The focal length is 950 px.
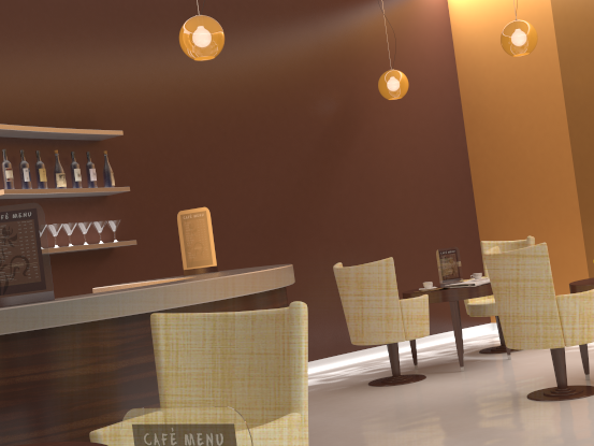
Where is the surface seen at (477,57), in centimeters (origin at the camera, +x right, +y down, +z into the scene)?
(192, -176, 1007)

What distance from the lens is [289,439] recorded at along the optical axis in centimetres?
290

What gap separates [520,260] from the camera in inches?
234

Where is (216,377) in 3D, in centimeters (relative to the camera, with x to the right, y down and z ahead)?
(-29, 55, 341)

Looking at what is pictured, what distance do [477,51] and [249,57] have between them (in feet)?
8.58

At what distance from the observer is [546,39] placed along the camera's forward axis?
9.17 meters

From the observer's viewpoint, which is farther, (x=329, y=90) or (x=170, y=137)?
(x=329, y=90)

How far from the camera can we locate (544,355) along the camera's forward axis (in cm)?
809

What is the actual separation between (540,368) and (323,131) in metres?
3.29

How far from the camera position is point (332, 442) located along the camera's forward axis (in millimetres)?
5730

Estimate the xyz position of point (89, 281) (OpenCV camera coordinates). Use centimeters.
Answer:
(-160, 45, 742)

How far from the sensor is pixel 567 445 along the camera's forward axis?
485 cm

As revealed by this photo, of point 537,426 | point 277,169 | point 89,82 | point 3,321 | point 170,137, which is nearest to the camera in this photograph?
point 3,321

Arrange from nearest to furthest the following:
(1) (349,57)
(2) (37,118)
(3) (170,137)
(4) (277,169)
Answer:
(2) (37,118) → (3) (170,137) → (4) (277,169) → (1) (349,57)

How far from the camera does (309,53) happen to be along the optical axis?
9406 mm

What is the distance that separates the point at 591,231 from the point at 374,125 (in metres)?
2.42

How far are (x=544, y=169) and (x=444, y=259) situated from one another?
182 cm

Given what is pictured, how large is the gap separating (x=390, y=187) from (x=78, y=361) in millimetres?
6290

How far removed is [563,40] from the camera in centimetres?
898

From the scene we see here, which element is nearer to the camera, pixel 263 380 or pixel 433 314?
pixel 263 380

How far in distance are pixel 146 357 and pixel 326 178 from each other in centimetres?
554

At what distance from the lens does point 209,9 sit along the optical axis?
8.73m

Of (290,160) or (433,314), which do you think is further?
(433,314)
